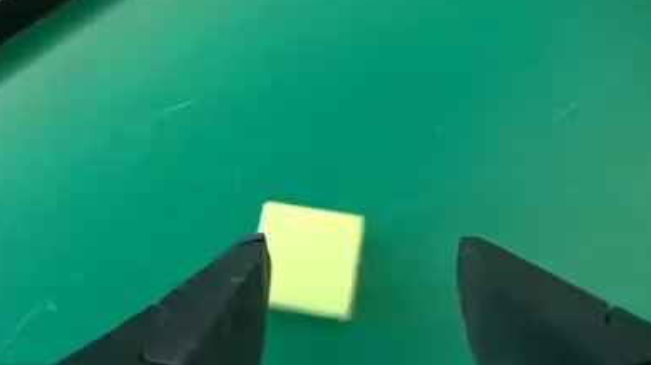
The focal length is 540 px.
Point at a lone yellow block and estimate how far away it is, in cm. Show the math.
Pixel: (312, 260)
Edge pixels: (300, 311), (315, 208)
Apparent size = sqrt((315 - 300)^2 + (311 - 208)^2) = 104 px
True size ≈ 3.0 cm
Depth = focal length * true size / apparent size = 540 * 3.0 / 104 = 15.6 cm
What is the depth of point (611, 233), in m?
0.182
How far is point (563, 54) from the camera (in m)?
0.201
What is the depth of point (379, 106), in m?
0.200
